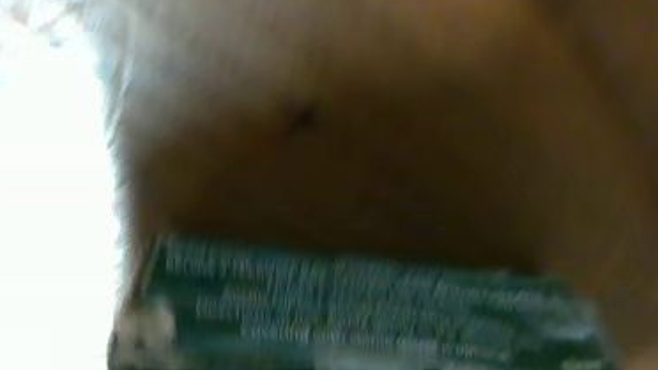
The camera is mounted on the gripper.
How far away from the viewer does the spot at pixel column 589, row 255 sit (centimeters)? approx. 9.1 cm
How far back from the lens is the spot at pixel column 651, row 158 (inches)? approx. 3.3 in
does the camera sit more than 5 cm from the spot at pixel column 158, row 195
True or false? true
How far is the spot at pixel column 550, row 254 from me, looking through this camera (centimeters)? approx. 9.0 cm
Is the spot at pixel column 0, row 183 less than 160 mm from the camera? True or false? true
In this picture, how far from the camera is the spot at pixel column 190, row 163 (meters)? approx. 0.079 m
